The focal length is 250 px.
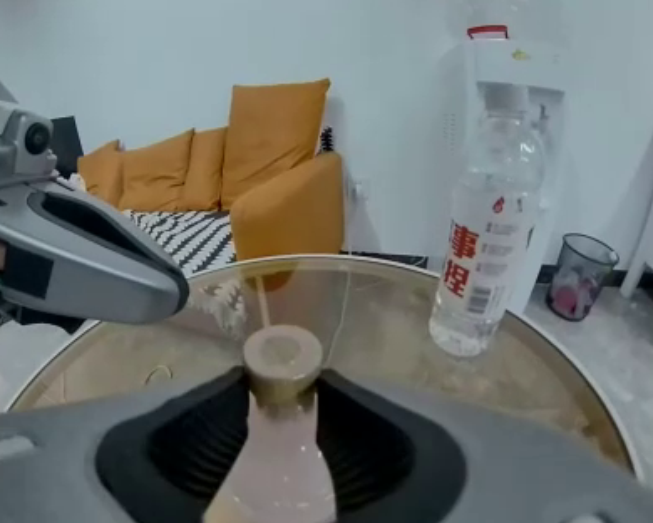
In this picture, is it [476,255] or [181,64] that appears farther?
[181,64]

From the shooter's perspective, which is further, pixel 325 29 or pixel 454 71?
pixel 325 29

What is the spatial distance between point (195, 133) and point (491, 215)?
113.1 cm

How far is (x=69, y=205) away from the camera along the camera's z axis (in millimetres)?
92

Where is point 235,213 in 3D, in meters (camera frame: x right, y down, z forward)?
(-0.157, -0.084, 0.410)

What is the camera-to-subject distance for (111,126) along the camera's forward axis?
1066 millimetres

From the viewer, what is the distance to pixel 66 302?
2.65 inches

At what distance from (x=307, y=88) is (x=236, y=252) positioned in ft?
2.255

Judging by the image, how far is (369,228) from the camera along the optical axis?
1.100m

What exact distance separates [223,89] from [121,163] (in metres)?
0.712

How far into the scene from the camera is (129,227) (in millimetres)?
115

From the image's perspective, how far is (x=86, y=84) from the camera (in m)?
0.929

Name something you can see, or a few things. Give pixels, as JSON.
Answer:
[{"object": "bin", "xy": [576, 274]}, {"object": "container", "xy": [273, 470]}, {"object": "clear water bottle", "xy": [486, 250]}]

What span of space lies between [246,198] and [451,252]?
34.0cm

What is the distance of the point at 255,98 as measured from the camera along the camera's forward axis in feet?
2.664

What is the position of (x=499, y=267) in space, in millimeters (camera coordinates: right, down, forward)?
(131, 5, 179)

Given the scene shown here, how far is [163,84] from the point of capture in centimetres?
90.5

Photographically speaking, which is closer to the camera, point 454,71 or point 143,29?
point 454,71
